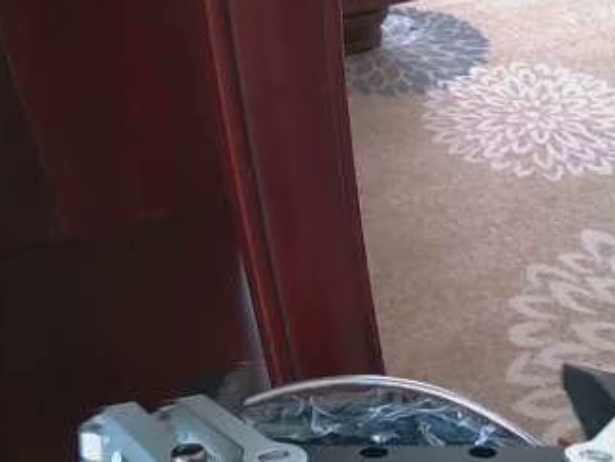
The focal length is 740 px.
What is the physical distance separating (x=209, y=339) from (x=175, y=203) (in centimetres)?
19.7

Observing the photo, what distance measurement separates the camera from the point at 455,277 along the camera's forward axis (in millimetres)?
783

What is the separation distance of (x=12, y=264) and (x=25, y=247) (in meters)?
0.021

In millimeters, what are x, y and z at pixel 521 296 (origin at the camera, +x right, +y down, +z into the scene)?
(222, 68, 751)

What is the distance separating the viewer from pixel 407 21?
132.4 centimetres

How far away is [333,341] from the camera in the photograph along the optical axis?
0.444 m

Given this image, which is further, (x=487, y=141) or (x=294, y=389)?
(x=487, y=141)

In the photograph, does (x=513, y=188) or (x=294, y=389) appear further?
(x=513, y=188)

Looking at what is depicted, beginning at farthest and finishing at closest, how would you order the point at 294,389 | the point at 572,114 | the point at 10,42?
the point at 572,114
the point at 10,42
the point at 294,389

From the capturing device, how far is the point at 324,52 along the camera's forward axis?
363 mm

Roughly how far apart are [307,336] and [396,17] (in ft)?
3.358

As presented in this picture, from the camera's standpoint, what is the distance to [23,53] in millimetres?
669

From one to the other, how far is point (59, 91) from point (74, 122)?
33mm

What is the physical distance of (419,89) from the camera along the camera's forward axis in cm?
111.5

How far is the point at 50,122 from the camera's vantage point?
71.0cm

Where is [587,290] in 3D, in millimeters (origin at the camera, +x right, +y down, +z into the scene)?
(293, 62, 750)

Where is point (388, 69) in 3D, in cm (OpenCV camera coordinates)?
(13.3, -26.2, 118.1)

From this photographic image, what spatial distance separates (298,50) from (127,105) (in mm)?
405

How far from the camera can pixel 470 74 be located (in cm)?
114.3

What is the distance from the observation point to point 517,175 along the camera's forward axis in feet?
3.021

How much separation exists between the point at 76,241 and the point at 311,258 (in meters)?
0.435

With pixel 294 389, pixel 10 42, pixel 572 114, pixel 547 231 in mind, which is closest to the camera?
pixel 294 389
